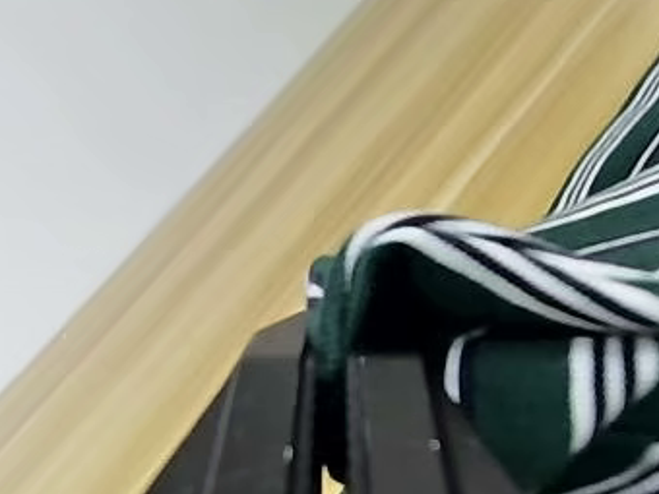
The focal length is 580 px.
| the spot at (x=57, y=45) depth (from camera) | 523 millimetres. |
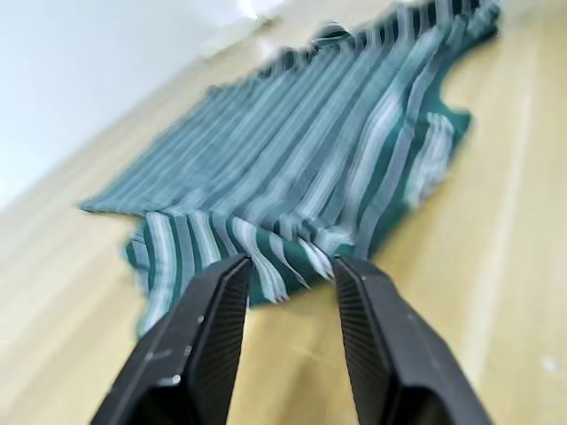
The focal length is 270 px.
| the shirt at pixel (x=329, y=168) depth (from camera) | 190 millimetres. |
